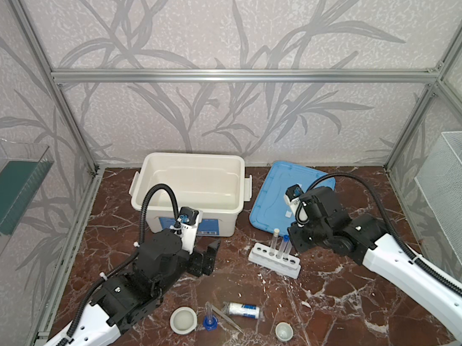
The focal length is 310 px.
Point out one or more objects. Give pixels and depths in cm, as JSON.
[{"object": "large white ceramic dish", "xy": [183, 320], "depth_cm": 85.2}, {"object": "blue base small flask", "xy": [210, 322], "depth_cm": 85.9}, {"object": "small white ceramic crucible", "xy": [284, 331], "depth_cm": 83.8}]
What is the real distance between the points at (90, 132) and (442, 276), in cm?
113.3
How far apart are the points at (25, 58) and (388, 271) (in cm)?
104.5
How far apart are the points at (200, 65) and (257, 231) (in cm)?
56.7
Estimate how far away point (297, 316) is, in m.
0.872
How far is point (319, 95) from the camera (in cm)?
106.3
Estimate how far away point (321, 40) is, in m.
0.914
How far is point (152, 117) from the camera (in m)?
1.121
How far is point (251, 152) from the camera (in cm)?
125.0
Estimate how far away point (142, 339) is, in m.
0.835
